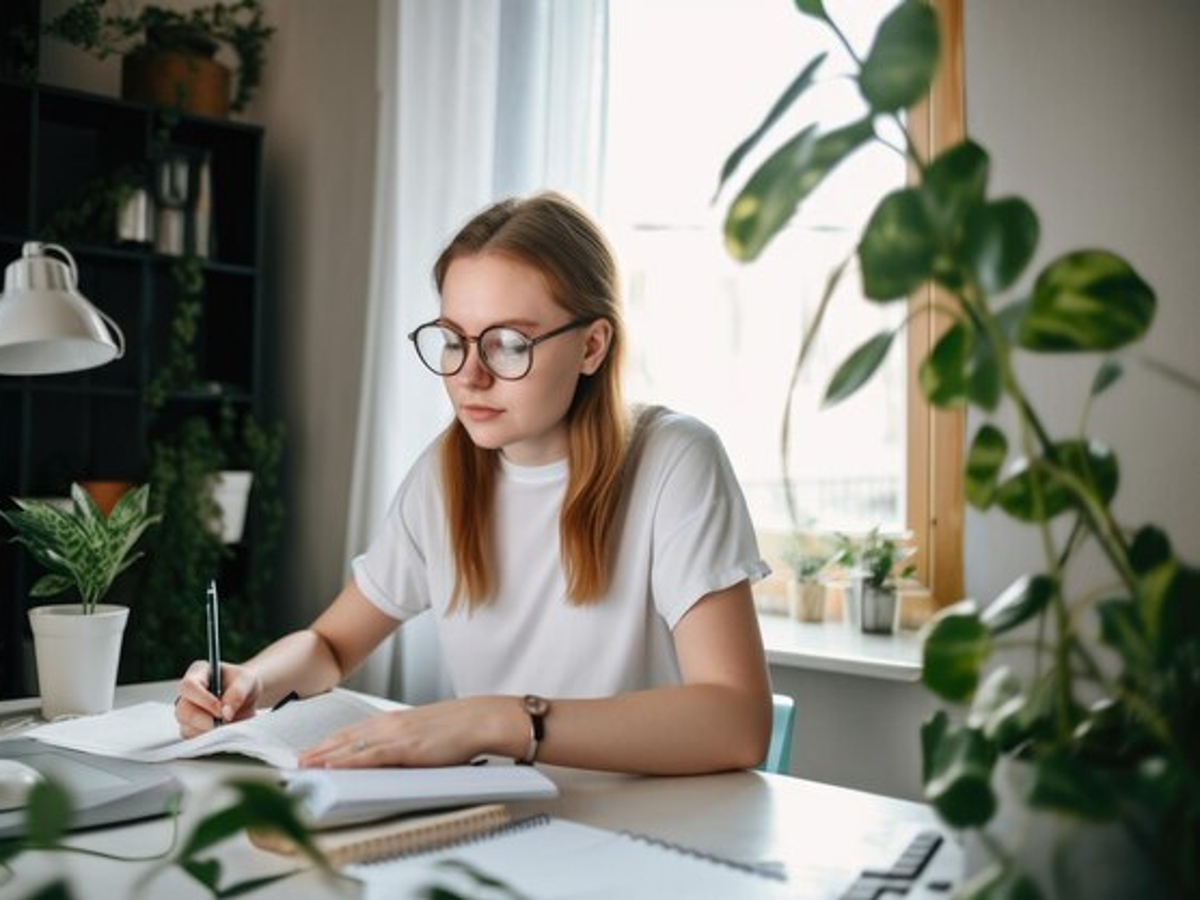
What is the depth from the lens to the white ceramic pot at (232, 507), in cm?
329.3
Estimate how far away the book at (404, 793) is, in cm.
110.3
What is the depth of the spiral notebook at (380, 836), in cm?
104.4
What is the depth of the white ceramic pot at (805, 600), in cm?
287.5
